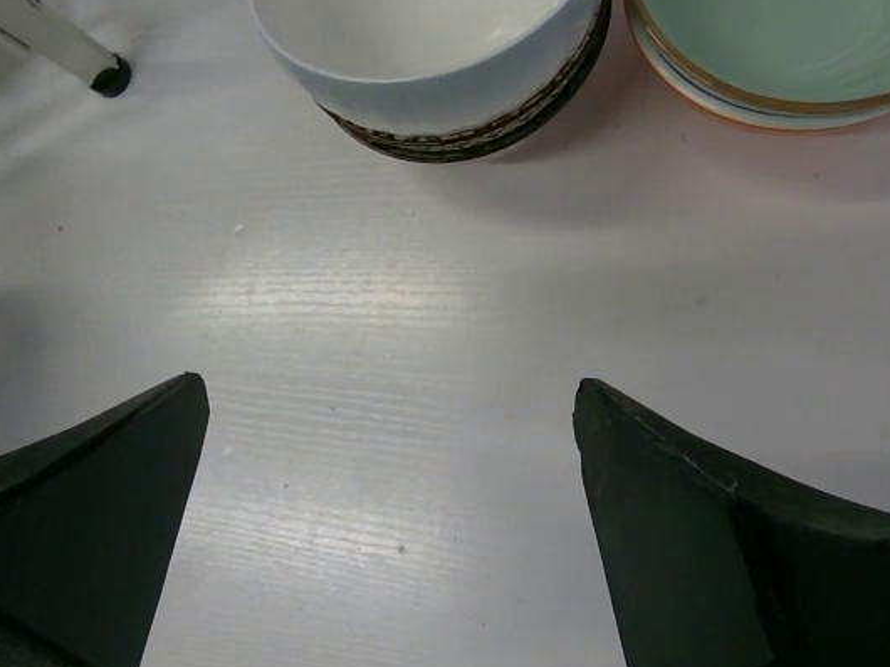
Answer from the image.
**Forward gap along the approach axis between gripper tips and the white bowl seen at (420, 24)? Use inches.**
About 6.1 inches

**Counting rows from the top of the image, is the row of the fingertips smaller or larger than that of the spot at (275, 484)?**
Smaller

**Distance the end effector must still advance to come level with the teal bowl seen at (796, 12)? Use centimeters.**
About 18.6 centimeters

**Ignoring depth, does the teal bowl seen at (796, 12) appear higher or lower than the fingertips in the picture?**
Higher

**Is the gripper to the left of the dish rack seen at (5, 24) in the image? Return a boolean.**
False

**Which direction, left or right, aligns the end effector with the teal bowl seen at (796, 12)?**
Right

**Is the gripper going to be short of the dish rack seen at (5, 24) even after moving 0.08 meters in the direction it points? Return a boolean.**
True

